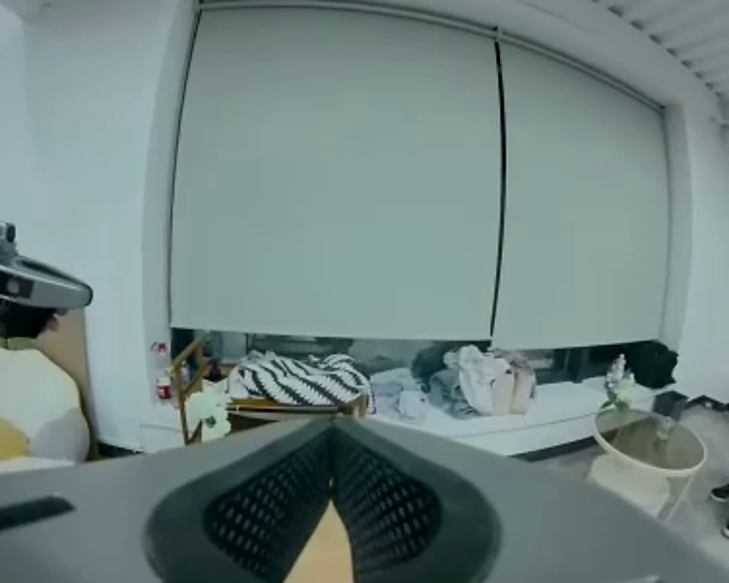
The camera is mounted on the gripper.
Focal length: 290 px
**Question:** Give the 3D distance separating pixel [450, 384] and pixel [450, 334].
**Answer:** My estimate is 27 centimeters.

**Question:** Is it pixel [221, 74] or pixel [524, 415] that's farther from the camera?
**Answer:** Pixel [524, 415], it's more distant.

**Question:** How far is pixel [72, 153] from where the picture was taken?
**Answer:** It's 95 centimeters away.

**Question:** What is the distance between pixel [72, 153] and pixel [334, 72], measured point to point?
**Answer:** Roughly 139 centimeters in a straight line.

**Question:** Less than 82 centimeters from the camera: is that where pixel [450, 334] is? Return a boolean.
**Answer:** False

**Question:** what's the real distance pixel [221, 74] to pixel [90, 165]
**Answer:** roughly 81 centimeters

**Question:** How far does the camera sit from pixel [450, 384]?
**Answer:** Approximately 156 centimeters.

